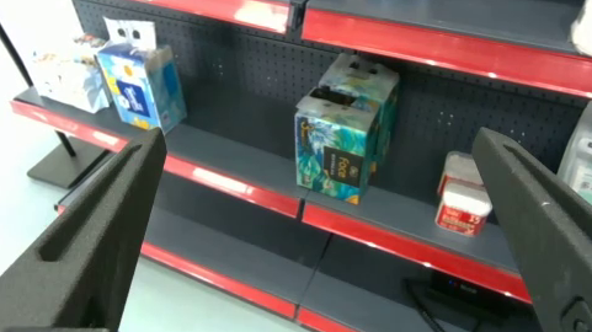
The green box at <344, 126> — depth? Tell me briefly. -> 0.670 metres or so.
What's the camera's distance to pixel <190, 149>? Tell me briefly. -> About 0.903 metres from the camera.
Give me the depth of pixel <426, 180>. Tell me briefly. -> 0.836 metres or so.
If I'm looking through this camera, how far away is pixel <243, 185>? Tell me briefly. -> It's about 0.834 metres away.
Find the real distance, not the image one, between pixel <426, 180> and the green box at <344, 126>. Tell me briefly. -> roughly 0.271 metres
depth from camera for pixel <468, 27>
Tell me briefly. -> Looks like 0.464 metres.
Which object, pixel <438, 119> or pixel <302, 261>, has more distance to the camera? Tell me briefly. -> pixel <302, 261>
